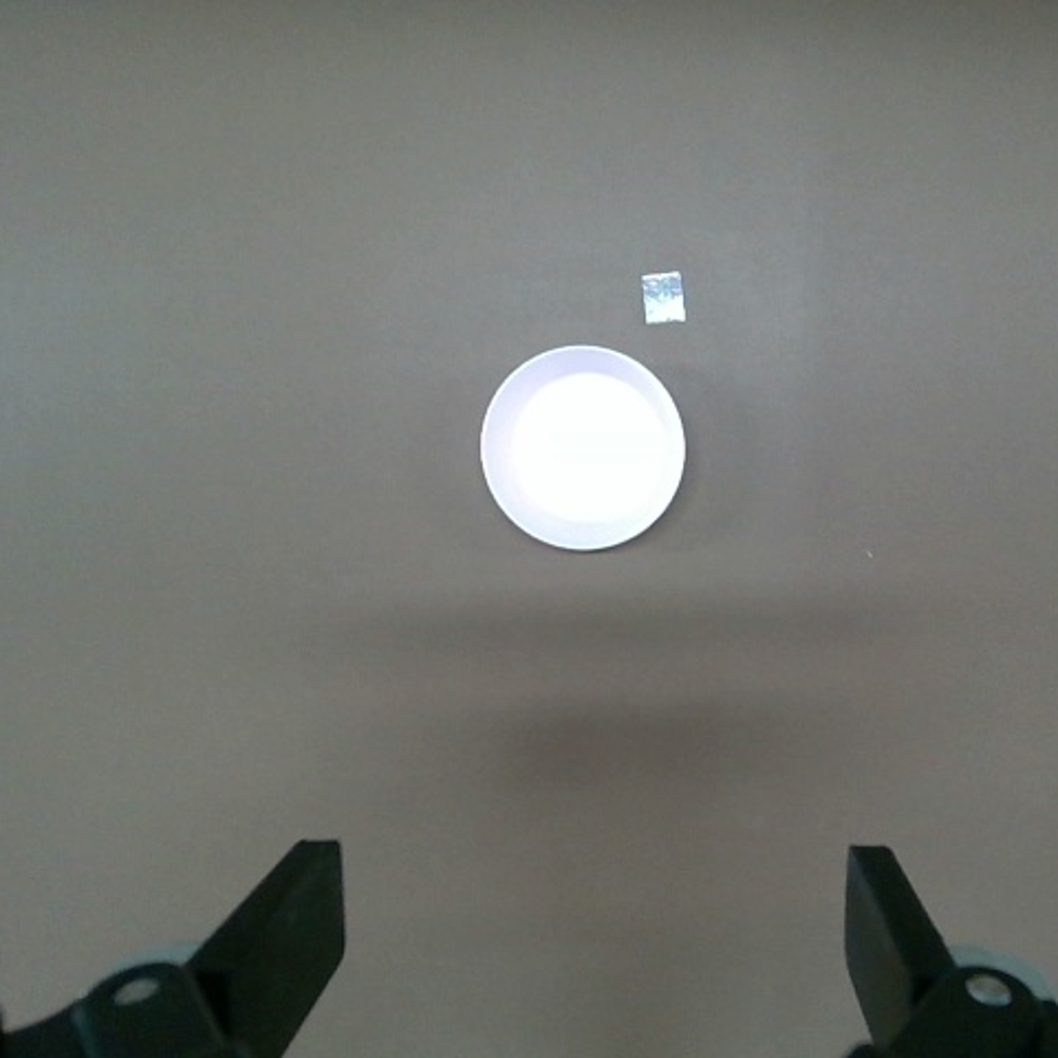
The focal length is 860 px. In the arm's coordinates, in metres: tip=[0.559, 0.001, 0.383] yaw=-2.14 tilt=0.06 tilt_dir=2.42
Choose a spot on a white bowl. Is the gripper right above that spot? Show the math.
White bowl: pixel (585, 435)
Spot straight below the gripper: (642, 545)
Offset right in the picture ≈ -0.034 m
Offset up in the picture ≈ 0.072 m
Picture right, in the arm's axes = (cos(yaw), sin(yaw)) = (cos(-2.14), sin(-2.14)) = (-0.539, -0.842)
Picture up, in the arm's axes = (-sin(yaw), cos(yaw)) = (0.842, -0.539)
Move = offset right × picture right + offset up × picture up = -0.034 × (-0.539, -0.842) + 0.072 × (0.842, -0.539) = (0.079, -0.010) m
New position = tip + move = (0.559, 0.001) + (0.079, -0.010) = (0.638, -0.009) m
Length of the move = √(0.079² + (-0.010)²) = 0.080 m
Lined up (within 0.02 m)? 0.080 ≥ 0.02, so no
